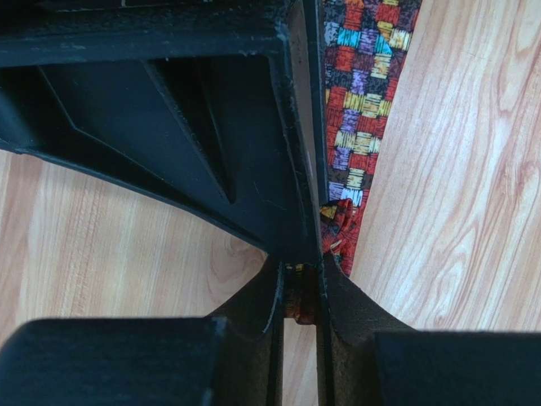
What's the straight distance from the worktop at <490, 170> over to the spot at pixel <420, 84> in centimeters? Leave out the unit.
5
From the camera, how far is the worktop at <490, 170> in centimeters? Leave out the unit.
15
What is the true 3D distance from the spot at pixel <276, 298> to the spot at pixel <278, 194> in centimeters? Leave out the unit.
3
